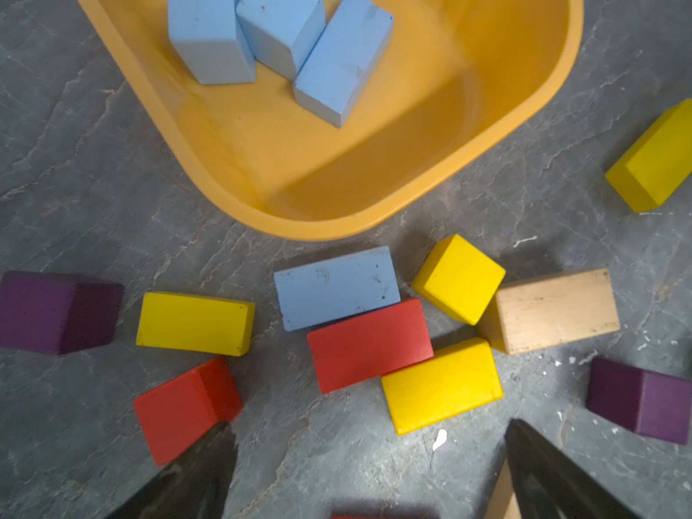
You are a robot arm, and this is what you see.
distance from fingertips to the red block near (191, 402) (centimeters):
8.2
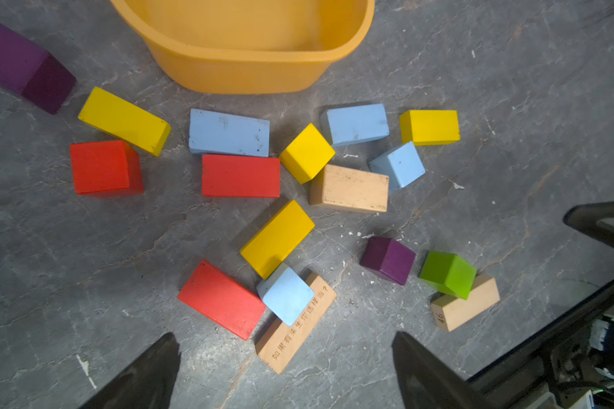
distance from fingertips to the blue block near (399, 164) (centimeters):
16.6
